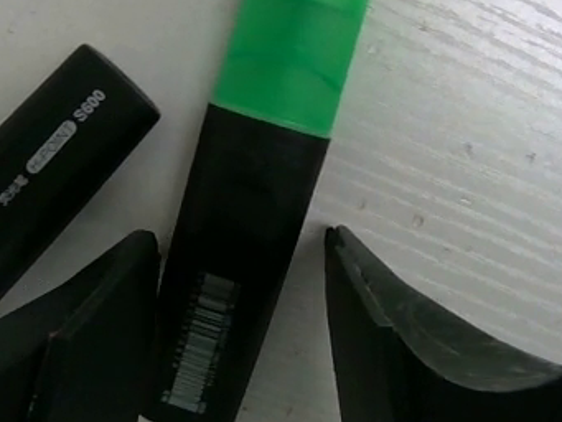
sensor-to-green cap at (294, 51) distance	13 centimeters
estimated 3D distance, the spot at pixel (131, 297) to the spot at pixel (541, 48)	10 centimeters
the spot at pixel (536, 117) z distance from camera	15 centimeters
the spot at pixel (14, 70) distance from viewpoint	15 centimeters
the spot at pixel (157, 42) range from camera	14 centimeters
